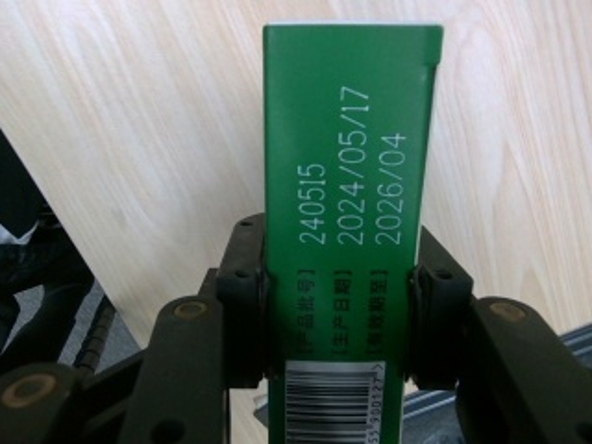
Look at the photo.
the box near x=350, y=185 observed depth	73 millimeters.
point x=17, y=343 depth value	391 millimeters.
measured depth of point x=213, y=143	224 millimeters.
measured depth of point x=82, y=41	204 millimeters.
point x=174, y=246 depth (from camera)	241 millimeters.
point x=485, y=261 camera range	258 millimeters.
sensor-to-point x=2, y=113 distance	211 millimeters.
point x=317, y=108 camera distance	69 millimeters.
